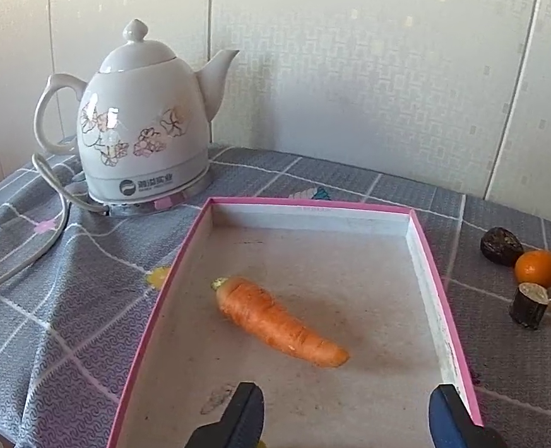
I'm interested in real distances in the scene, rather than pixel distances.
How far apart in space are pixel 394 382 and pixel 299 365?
60 mm

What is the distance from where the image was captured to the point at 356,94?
444 mm

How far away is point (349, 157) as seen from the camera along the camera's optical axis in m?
0.484

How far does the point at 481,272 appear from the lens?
0.998ft

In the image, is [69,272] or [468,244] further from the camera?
[468,244]

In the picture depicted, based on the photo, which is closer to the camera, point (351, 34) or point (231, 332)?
point (231, 332)

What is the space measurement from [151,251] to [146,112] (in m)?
0.133

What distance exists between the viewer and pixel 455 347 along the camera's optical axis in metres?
0.200

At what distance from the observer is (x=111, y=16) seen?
52.8 centimetres

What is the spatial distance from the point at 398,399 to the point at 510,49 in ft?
1.221

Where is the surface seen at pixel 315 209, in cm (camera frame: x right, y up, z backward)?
(3.6, 1.3, -34.4)

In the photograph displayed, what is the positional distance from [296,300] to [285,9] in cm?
35.3

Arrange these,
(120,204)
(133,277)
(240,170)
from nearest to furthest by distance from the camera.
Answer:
(133,277) < (120,204) < (240,170)

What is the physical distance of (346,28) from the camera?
40.8cm

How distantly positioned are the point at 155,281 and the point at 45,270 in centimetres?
12.6

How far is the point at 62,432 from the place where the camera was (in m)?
0.177

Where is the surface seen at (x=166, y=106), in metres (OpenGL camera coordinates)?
(-0.109, 0.117, -0.360)

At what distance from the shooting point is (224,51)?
39.7 centimetres

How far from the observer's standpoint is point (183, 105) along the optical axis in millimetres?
373

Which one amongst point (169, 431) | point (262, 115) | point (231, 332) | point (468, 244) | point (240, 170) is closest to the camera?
point (169, 431)

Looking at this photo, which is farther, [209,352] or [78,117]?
[78,117]

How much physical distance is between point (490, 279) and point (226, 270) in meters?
0.224

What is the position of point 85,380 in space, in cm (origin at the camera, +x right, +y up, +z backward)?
(-12.6, -9.2, -21.2)
